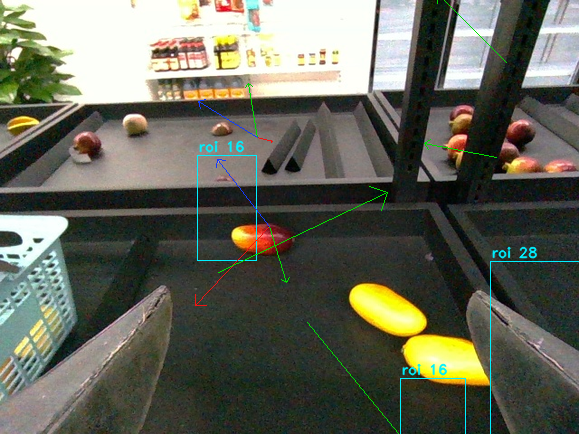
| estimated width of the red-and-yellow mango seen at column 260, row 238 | 65 mm |
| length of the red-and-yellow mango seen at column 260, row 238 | 130 mm |
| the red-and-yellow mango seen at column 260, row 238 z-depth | 744 mm |
